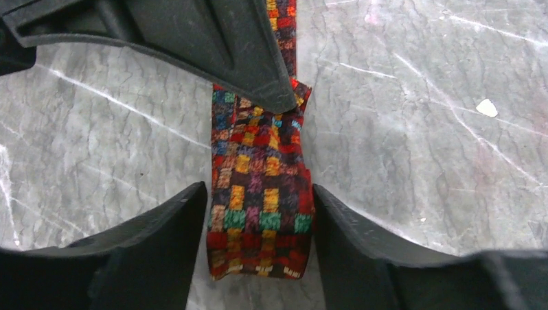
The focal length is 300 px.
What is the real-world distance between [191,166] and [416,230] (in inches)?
4.81

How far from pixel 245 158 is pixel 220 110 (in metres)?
0.049

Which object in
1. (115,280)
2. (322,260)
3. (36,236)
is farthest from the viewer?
(36,236)

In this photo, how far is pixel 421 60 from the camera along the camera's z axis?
167mm

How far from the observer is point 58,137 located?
18.2cm

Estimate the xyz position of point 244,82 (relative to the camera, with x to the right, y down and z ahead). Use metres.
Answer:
(-0.014, -0.035, 0.142)

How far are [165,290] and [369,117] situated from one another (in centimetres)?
12.8

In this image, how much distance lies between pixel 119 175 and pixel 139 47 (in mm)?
80

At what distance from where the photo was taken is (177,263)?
103 millimetres

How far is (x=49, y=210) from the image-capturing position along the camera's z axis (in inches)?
6.70

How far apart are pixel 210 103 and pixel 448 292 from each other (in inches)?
6.14

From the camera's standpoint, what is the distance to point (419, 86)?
0.535 feet

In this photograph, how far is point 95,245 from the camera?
0.228 ft

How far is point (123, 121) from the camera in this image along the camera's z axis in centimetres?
17.9

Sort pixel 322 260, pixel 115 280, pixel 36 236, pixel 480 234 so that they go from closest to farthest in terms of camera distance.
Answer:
pixel 115 280 → pixel 322 260 → pixel 480 234 → pixel 36 236

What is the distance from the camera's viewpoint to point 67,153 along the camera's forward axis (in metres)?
0.178

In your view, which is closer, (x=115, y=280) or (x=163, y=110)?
(x=115, y=280)

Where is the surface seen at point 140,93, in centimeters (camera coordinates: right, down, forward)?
(-8.3, -3.8, 18.3)

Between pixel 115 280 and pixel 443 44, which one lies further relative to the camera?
pixel 443 44

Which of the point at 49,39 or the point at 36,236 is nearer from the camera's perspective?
the point at 49,39

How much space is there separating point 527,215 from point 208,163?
16.1cm

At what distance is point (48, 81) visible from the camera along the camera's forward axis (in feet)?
0.636

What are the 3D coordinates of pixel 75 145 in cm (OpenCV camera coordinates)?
(-12.2, -0.6, 17.9)
